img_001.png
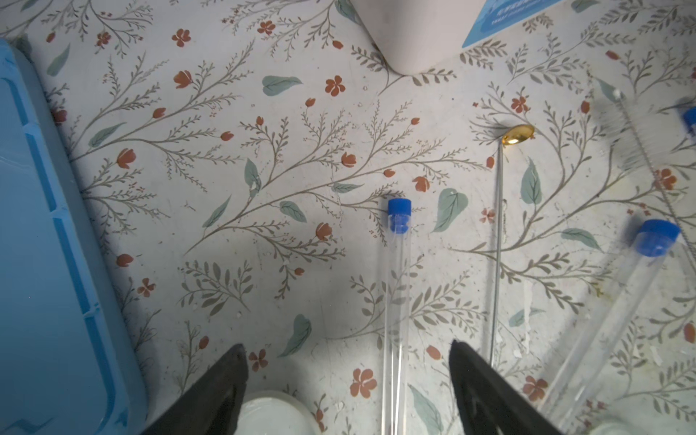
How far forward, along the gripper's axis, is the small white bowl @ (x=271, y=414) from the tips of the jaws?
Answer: 1.9 centimeters
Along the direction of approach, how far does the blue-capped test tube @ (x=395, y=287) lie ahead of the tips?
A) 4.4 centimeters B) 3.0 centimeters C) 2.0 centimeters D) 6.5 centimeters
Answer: D
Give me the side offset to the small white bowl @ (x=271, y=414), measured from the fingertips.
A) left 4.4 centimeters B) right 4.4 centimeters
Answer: A
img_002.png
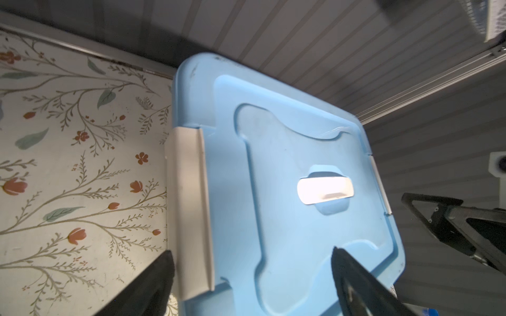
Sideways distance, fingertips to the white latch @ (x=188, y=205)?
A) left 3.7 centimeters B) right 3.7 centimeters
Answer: A
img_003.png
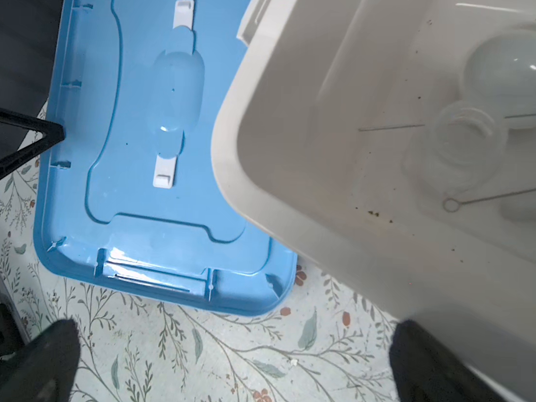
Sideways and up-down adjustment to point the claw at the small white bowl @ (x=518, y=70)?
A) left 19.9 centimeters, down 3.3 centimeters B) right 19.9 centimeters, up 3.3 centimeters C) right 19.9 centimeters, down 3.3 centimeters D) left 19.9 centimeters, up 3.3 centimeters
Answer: B
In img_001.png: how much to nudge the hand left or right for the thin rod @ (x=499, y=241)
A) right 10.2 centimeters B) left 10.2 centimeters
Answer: A
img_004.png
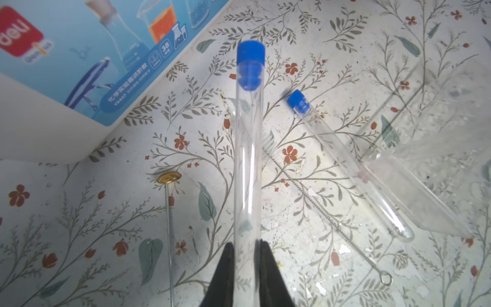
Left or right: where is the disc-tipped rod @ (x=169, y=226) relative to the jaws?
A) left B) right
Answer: A
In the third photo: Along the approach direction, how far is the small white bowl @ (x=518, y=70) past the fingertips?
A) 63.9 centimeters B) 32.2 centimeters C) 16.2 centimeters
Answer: C
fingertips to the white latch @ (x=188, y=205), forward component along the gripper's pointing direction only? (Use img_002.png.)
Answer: 2.2 centimeters
